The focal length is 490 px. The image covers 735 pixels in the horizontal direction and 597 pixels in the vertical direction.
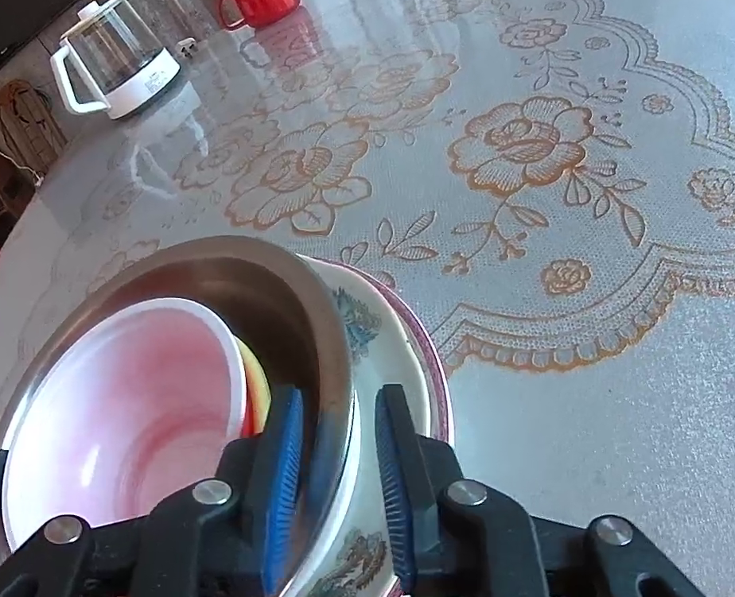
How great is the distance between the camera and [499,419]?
179 millimetres

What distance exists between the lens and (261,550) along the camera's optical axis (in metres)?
0.069

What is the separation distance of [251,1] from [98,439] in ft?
2.121

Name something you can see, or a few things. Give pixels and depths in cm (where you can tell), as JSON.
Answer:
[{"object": "red-rimmed plate", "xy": [428, 350]}, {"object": "red bowl", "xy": [126, 421], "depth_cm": 18.2}]

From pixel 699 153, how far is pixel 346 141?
9.29 inches

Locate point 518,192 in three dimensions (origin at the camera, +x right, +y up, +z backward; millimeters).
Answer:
(80, 54, -244)

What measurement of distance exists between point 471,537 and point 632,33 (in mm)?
374

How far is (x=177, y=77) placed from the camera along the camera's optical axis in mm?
644

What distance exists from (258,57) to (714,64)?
503 millimetres

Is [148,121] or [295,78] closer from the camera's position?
[295,78]

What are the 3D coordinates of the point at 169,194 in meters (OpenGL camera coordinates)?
(-0.176, 0.092, -0.403)

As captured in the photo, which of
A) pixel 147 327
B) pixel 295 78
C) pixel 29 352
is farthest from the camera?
pixel 295 78

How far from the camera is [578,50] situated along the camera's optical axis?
30.3 cm

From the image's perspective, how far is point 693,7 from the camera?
11.29 inches

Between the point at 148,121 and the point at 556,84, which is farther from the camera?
the point at 148,121

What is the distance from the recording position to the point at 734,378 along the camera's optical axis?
145 millimetres

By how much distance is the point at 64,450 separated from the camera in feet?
0.542

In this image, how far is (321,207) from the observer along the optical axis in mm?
301
